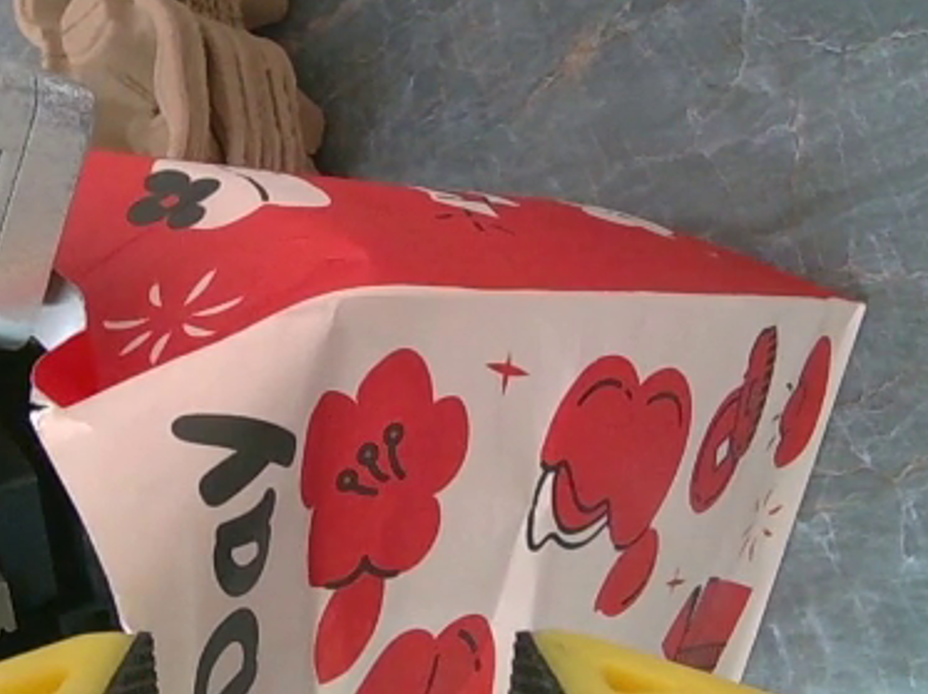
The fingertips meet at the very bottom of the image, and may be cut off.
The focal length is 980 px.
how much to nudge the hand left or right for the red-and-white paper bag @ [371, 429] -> right 0.6 cm
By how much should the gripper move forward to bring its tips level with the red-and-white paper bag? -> 5.7 cm
